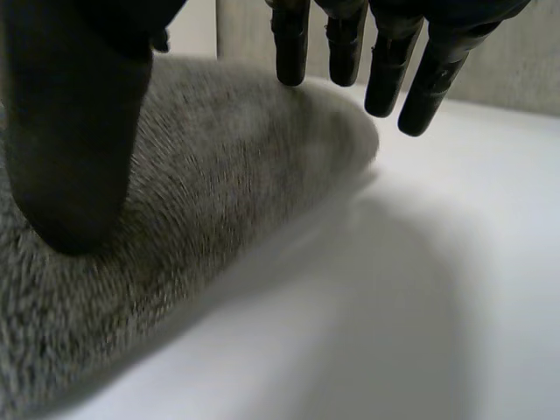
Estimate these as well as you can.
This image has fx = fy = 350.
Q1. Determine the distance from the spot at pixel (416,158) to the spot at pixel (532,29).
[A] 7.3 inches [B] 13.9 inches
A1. B

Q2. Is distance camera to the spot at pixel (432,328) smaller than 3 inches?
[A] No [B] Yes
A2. A

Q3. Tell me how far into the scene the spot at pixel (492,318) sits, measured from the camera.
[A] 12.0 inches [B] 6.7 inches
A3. B

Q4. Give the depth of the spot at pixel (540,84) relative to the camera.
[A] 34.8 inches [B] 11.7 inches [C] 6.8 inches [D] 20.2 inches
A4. D

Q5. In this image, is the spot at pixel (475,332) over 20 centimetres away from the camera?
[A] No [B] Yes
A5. A

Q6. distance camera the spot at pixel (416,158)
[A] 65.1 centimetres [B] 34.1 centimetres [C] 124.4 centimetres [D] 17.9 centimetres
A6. B

